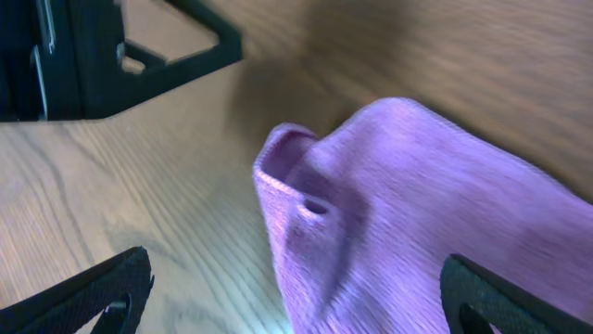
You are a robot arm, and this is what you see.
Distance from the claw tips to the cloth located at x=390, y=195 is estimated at 9.2 cm.
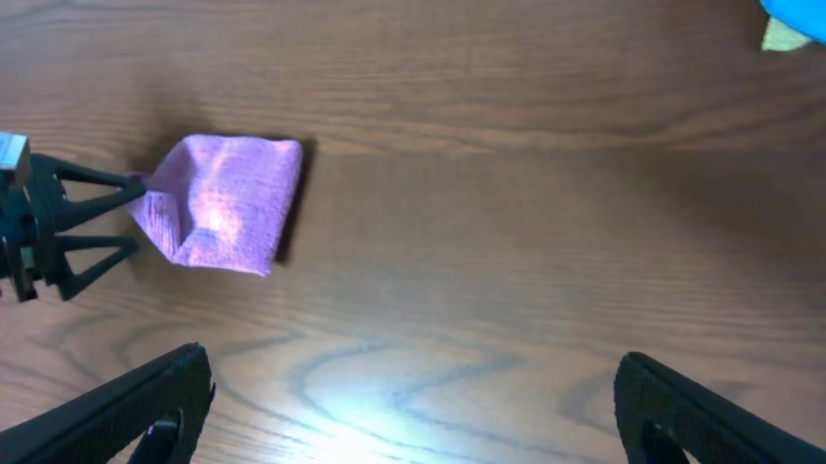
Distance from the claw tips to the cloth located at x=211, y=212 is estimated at 36.6 cm.
